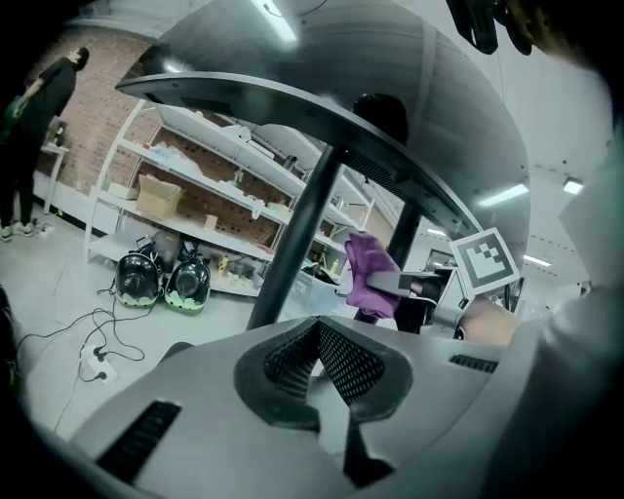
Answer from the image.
### is the point at x=306, y=270 nearer to camera compared to the pole at x=297, y=234
Reply YES or NO.
NO

### Can you tell how far the point at x=349, y=300 is from the camera?
21.8cm

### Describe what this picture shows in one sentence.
A wide-angle view from a gripper camera shows a second gripper holding a soft purple item in front of a large dark panel, with white shelves, a brick wall and a person dressed in black in the background.

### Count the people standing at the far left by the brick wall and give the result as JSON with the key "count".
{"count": 1}

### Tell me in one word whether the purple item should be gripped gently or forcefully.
Gently

### Is it the case that the point at x=382, y=225 lies farther from the camera than the spot at x=367, y=254? Reply YES or NO.
YES

